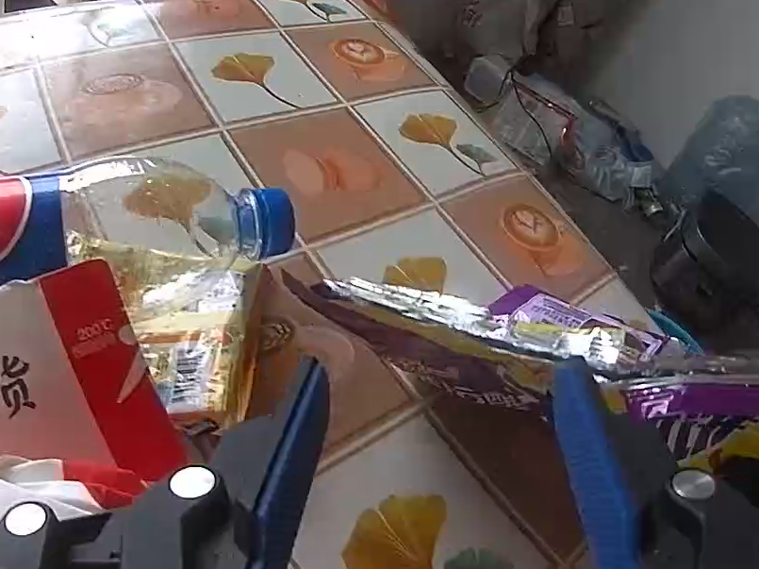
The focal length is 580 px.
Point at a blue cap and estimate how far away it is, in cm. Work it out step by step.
Pixel: (273, 206)
Edges: (272, 187), (279, 253)
Span in the image = √((279 − 272)² + (253 − 187)²) = 66 px
Physical span ≈ 2.8 cm
Distance = focal length × physical span / span in the image = 580 × 2.8 / 66 = 24.6 cm
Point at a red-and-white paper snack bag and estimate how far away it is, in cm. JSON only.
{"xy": [27, 367], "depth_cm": 15.1}
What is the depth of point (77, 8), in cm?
34.9
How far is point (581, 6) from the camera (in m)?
1.467
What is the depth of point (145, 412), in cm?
17.6
